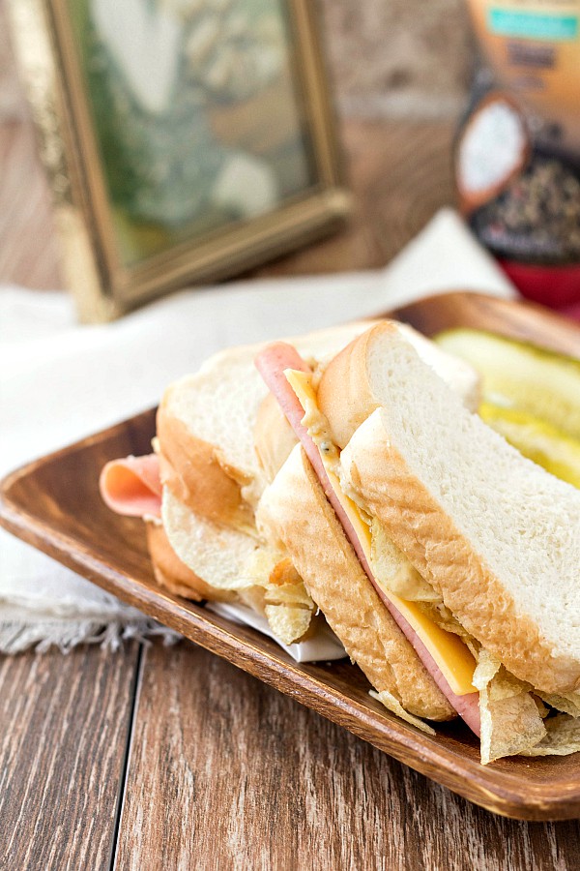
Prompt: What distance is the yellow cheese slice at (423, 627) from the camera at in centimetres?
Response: 35.5

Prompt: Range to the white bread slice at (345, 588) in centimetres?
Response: 36.4

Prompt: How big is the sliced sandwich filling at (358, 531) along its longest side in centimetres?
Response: 10.1

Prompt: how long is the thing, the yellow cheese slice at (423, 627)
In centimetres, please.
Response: 8.4

